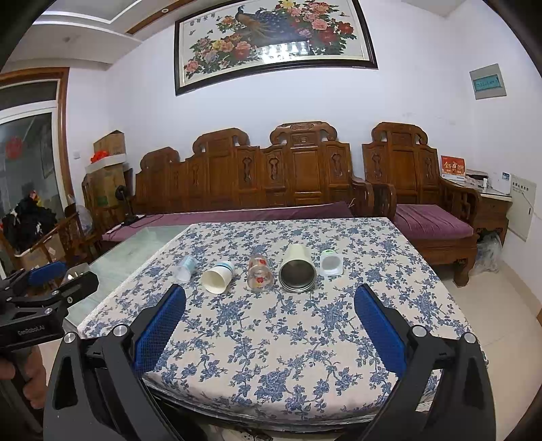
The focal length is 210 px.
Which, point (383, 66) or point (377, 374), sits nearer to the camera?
point (377, 374)

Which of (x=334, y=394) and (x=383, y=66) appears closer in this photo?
(x=334, y=394)

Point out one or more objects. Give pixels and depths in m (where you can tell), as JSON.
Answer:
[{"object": "small cup", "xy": [331, 262], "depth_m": 0.530}, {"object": "clear cup", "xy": [185, 268]}, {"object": "tumbler", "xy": [298, 269], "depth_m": 0.496}, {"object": "glass", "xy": [260, 273]}, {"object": "paper cup", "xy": [219, 276], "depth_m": 0.498}]

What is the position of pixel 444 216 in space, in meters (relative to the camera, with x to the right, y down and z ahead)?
(1.135, -0.079, 1.005)

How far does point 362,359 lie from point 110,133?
2655 millimetres

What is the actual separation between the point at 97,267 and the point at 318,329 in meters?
0.924

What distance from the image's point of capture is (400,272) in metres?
0.494

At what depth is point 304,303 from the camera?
1.481 ft

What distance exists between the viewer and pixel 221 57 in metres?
1.351

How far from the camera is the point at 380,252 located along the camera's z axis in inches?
23.93

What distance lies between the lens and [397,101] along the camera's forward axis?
1224 mm

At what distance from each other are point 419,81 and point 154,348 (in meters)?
2.132

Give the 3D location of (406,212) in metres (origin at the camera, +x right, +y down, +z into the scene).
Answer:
(0.887, -0.108, 1.147)

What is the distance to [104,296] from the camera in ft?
1.626

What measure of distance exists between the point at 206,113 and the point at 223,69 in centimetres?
44.6

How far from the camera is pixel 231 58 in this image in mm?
1345

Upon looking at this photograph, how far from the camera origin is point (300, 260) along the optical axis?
0.465 meters
